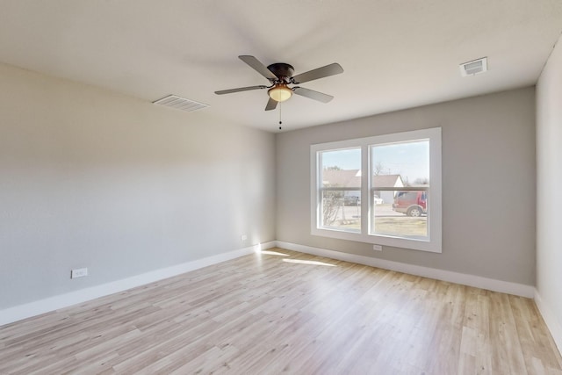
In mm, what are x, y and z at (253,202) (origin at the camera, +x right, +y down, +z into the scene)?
(-576, 311, 5297)

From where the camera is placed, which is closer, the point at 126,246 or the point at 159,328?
the point at 159,328

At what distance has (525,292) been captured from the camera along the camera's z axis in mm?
3143

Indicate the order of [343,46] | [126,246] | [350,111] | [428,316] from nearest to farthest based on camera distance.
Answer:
[343,46] → [428,316] → [126,246] → [350,111]

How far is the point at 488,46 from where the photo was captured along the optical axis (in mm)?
2281

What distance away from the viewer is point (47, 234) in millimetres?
2846

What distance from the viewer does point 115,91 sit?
335 cm

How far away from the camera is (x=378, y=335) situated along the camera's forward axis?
238 cm

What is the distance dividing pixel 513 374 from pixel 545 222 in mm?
1661

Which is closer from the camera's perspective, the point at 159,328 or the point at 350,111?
the point at 159,328

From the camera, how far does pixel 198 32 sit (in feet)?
6.83

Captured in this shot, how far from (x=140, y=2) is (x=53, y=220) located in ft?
8.44

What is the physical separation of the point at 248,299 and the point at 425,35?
3.25m

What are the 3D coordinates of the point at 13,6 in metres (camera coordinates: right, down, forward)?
(-1.87, -1.27, 1.78)

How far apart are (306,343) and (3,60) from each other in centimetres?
397

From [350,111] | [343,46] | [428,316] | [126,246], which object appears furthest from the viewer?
[350,111]

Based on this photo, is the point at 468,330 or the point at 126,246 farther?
the point at 126,246

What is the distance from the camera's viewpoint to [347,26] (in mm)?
1997

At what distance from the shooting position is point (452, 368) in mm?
1930

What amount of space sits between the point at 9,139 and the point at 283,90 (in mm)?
2867

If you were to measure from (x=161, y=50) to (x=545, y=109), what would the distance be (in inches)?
153

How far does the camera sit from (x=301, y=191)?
540cm

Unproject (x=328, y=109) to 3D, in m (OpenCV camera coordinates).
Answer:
(0.77, -1.25, 4.07)
